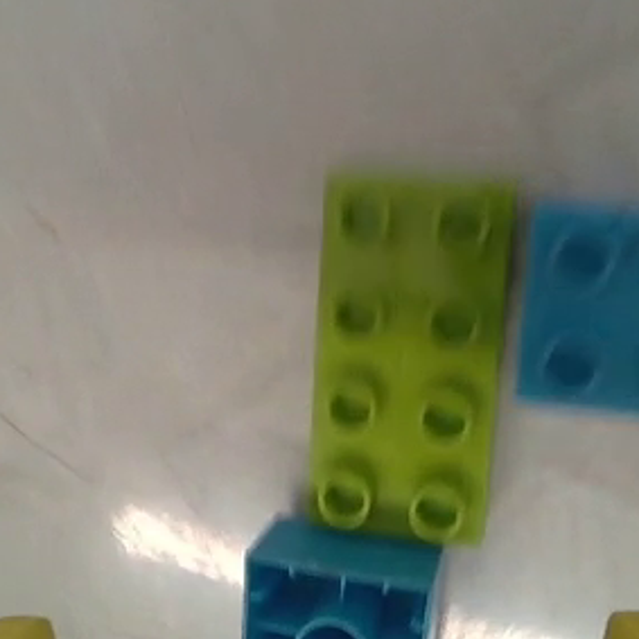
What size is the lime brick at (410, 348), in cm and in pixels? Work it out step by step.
Actual size ≈ 6.2 cm
Edge pixels: (396, 535), (423, 177)
Size in pixels = √((423 - 396)² + (535 - 177)²) = 359 px
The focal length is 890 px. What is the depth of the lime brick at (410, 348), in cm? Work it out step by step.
Depth = focal length · actual size / size in pixels = 890 · 6.2 / 359 = 15.4 cm
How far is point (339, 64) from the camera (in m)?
0.156
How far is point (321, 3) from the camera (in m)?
0.155
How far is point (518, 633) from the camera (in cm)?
16.3
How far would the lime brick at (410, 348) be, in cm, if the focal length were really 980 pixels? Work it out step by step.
Depth = focal length · actual size / size in pixels = 980 · 6.2 / 359 = 16.9 cm
